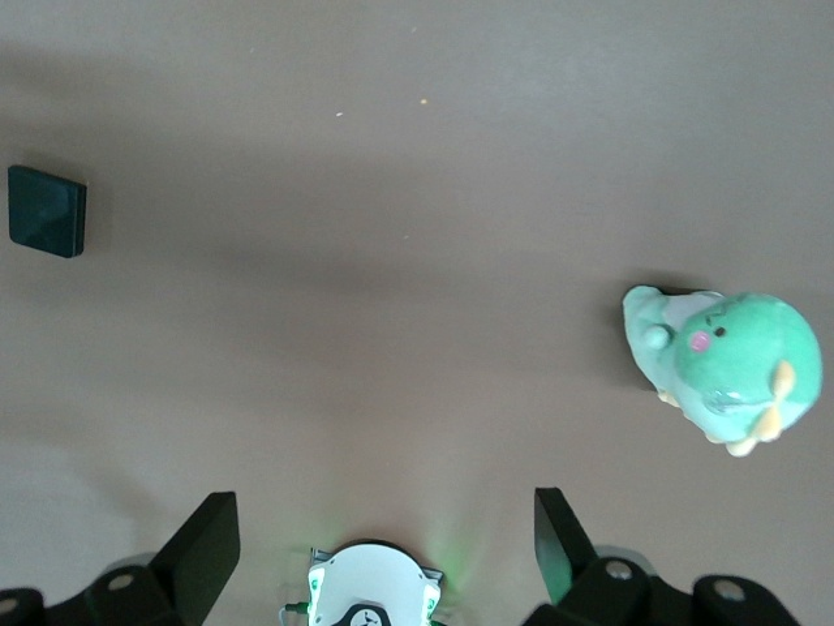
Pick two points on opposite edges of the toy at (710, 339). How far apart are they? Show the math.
Physical size: about 18.1 cm
Opposite edges: (650, 287), (800, 416)
Size in pixels = sqrt((800 - 650)^2 + (416 - 287)^2) = 198 px
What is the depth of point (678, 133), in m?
0.48
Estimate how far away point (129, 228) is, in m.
0.55
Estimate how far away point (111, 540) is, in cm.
73.2
